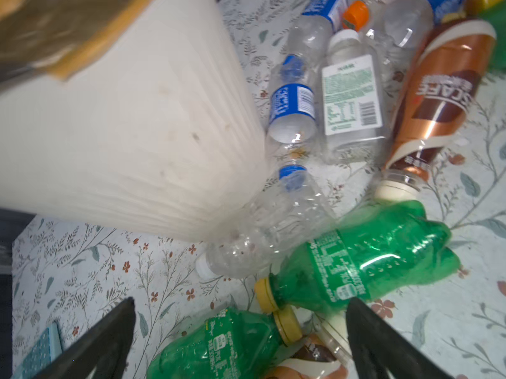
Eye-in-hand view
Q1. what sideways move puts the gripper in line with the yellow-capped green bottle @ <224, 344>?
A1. 13 millimetres left

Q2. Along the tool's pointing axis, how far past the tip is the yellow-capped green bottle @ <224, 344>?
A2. roughly 62 millimetres

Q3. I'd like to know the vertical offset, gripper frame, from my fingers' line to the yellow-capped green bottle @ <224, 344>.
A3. 132 millimetres down

